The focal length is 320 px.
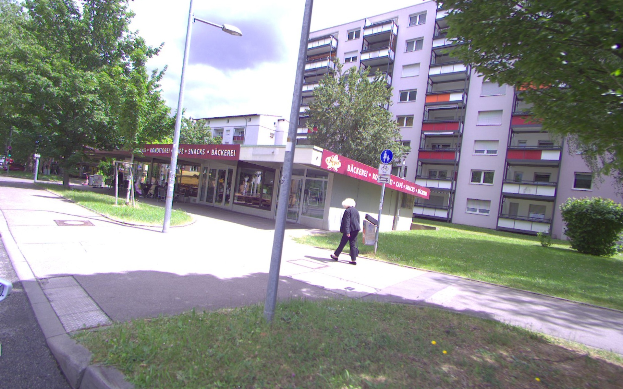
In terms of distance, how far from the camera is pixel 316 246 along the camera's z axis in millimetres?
10388

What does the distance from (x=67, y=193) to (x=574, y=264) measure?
24.5 m

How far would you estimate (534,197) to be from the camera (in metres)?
25.6

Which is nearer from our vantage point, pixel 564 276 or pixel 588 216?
pixel 564 276

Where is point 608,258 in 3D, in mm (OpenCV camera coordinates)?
(14695, 2628, 15934)

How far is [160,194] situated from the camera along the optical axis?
836 inches

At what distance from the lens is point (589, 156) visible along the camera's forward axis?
3.13m

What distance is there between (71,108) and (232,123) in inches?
2128

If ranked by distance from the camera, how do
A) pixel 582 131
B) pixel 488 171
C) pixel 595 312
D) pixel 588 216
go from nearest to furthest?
pixel 582 131
pixel 595 312
pixel 588 216
pixel 488 171

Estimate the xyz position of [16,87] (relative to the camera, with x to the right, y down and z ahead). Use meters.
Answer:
(-18.04, -6.80, 19.48)

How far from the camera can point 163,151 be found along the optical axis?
1981 centimetres

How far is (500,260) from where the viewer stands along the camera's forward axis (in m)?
10.7

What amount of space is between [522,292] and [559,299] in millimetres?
615

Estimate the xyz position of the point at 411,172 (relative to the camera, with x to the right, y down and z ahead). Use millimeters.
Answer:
(10733, -3200, 34847)

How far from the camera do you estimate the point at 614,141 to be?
2.60 meters

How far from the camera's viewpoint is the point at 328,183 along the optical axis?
1546cm

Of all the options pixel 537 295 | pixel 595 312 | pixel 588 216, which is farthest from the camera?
pixel 588 216

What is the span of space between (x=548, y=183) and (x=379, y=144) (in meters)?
16.3

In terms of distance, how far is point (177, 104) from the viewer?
8.66 m

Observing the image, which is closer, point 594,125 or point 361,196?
point 594,125

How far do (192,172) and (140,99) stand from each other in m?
22.9

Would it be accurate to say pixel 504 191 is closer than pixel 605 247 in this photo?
No

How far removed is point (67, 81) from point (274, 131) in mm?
53236
